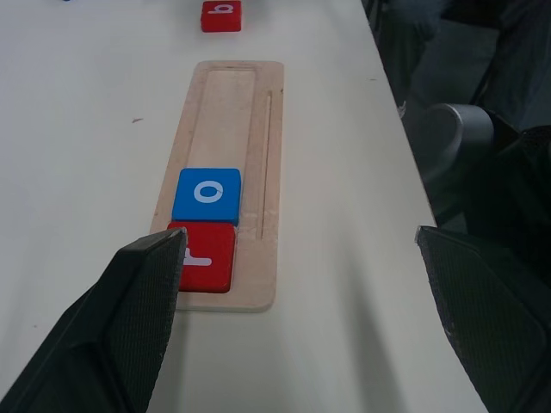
Who is nearer to the camera, the spot at pixel column 307, row 104 or the wooden tray seen at column 251, row 188?

The wooden tray seen at column 251, row 188

Is the separation between the blue block seen at column 206, row 196 and the camera under 10cm?

No

how far away is the red block seen at column 204, row 257 from the camera in this shot
A rough figure will do.

14cm

Give an estimate of the distance between the spot at pixel column 538, row 397 and the blue block seen at column 206, row 196. A rough figure will do.

13cm

